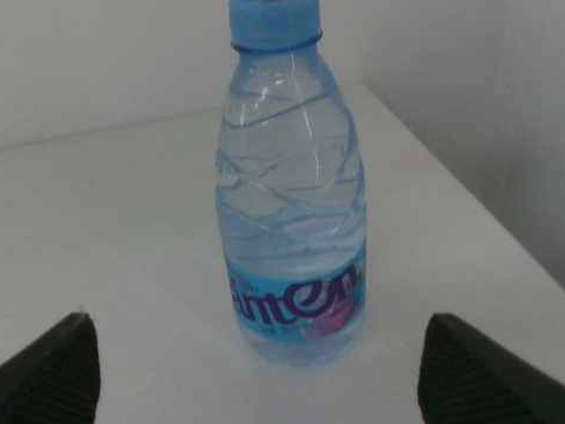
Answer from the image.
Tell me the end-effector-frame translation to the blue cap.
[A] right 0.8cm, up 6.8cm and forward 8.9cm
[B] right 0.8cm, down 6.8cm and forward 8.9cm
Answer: A
